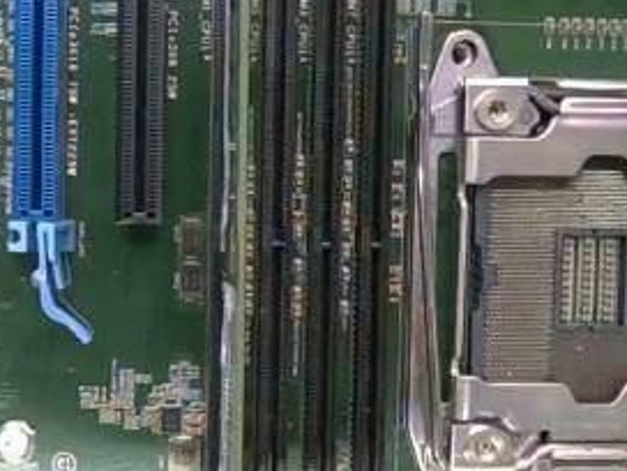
Q: What is the distance between the camera and point column 204, row 393 (meters)?
A: 0.191 m from the camera.
Q: Based on this photo, what's the distance between point column 217, row 324 and point column 12, row 153 (meters)?
A: Estimated: 0.056 m.
Q: Guess how far point column 476, row 363 is from the lens. Measure in meters.
A: I'd estimate 0.196 m.
Q: How far back from the lens is point column 201, row 338 (meters)?
A: Its depth is about 0.191 m.
